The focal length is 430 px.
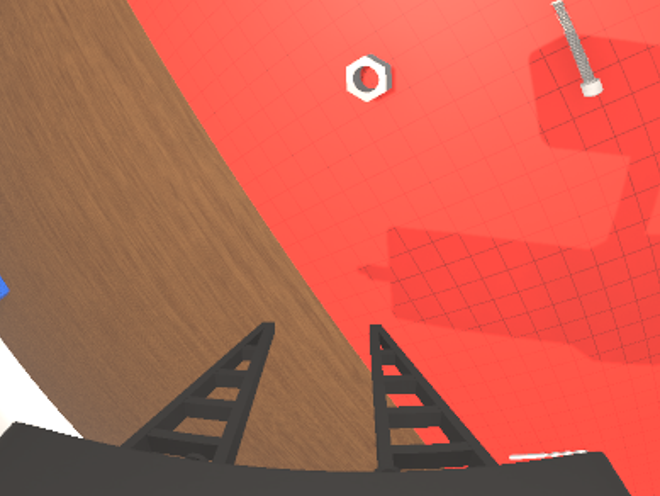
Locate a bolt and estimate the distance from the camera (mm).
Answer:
(579, 53), 122 mm

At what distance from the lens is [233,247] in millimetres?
1211

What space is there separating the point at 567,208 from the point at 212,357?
1.568 m

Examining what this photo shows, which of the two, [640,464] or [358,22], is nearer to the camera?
[358,22]

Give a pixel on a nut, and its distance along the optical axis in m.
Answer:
[357, 82], 0.163 m

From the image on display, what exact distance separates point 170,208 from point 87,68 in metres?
0.515

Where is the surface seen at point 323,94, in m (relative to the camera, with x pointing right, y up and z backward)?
(-0.003, 0.065, -0.176)

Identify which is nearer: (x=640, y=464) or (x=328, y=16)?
(x=328, y=16)

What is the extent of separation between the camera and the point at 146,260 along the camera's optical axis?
4.695ft

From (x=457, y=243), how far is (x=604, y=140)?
0.078 m

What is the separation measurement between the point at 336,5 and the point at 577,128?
0.346 ft

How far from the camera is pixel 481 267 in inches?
7.41

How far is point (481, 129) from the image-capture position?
0.517 ft

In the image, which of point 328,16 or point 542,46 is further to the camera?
point 328,16

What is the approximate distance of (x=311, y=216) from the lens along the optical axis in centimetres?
21.2

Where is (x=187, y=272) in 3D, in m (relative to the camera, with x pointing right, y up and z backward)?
(-0.463, -0.082, -1.362)

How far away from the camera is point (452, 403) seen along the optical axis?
0.241 metres

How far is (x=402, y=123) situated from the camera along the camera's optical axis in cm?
16.9

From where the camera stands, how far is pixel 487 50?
0.461 feet
